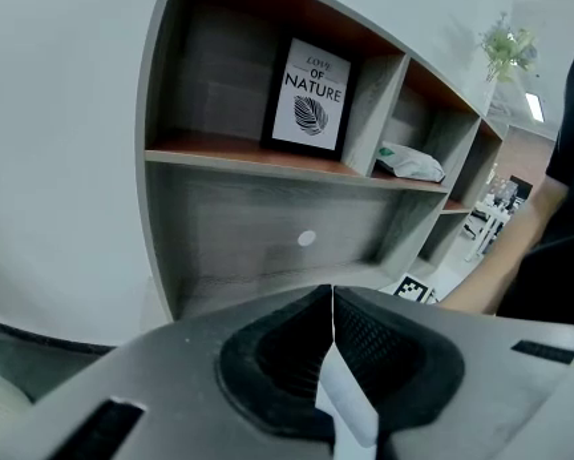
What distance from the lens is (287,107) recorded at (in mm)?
290

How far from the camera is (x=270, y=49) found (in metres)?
0.25

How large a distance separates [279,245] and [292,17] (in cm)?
46.8

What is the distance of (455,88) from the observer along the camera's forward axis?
0.23 metres

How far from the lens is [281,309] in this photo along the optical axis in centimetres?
9.4

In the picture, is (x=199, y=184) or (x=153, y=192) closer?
(x=153, y=192)

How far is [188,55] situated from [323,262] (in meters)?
0.59

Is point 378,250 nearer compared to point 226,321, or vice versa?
point 226,321

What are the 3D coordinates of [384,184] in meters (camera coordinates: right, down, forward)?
(0.175, -0.080, 0.325)

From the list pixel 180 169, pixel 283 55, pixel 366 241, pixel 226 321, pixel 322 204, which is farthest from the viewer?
pixel 366 241

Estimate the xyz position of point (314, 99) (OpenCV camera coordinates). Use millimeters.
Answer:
(39, -224, 296)

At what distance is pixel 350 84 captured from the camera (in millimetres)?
297

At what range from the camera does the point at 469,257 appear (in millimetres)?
2066

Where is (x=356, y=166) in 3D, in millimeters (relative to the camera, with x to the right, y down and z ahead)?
(119, -108, 319)

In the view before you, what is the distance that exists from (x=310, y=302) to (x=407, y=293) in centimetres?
32.1

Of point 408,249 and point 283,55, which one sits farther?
point 408,249

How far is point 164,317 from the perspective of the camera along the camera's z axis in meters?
0.36

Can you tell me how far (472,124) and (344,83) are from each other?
13.89 inches

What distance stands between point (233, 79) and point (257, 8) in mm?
116

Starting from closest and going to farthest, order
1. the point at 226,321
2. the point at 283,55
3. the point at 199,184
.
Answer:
the point at 226,321
the point at 283,55
the point at 199,184

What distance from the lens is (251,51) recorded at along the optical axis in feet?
0.82

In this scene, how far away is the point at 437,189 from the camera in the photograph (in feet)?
1.28

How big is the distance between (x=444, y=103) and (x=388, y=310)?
537mm
